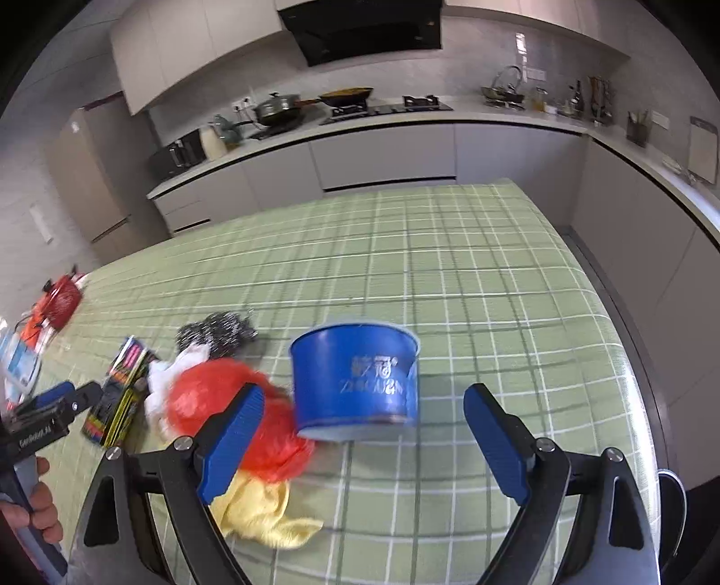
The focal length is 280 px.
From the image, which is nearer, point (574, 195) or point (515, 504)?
point (515, 504)

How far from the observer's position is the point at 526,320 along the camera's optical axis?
0.21 meters

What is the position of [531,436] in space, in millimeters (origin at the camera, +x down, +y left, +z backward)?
(40, -54, -69)

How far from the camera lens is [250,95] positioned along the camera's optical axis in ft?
4.67

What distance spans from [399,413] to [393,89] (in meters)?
1.97

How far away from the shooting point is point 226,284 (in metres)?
0.33

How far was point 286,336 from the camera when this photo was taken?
25.0cm

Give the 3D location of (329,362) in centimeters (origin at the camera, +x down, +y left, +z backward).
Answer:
(2.5, 1.6, -13.4)

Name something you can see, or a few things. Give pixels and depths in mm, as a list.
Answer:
- red bag (277, 443): 149 mm
- blue tub (356, 383): 128 mm
- yellow cloth (266, 513): 123 mm

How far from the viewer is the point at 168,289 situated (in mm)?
357

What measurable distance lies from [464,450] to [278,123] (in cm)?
185.6

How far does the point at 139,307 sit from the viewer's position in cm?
34.9

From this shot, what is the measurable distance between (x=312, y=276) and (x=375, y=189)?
134.6 centimetres

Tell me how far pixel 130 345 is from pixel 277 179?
1.49 meters

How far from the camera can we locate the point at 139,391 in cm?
21.6

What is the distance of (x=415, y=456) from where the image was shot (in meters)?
0.16

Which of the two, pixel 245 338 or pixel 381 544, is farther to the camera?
pixel 245 338

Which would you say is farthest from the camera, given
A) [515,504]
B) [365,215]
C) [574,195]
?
[574,195]
